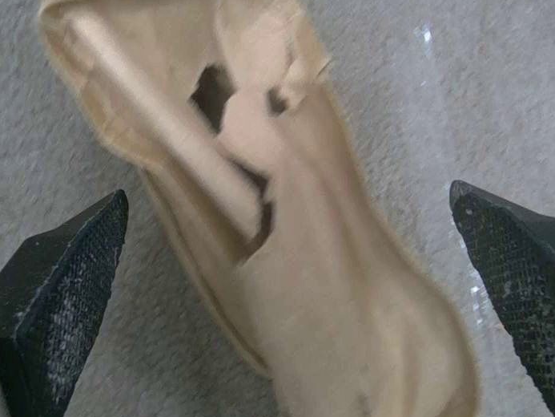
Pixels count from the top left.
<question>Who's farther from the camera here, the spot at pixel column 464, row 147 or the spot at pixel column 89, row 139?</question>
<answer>Looks like the spot at pixel column 464, row 147.</answer>
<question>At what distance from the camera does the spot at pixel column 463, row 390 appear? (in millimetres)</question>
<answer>About 130 mm from the camera.</answer>
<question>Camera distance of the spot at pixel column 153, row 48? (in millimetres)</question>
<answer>That's 108 mm.</answer>
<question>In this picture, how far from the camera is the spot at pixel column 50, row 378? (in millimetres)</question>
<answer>Roughly 78 mm from the viewpoint.</answer>
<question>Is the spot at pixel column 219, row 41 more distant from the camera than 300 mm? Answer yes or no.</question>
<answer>No</answer>
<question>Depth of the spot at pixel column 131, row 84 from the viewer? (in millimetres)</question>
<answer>Looks like 97 mm.</answer>
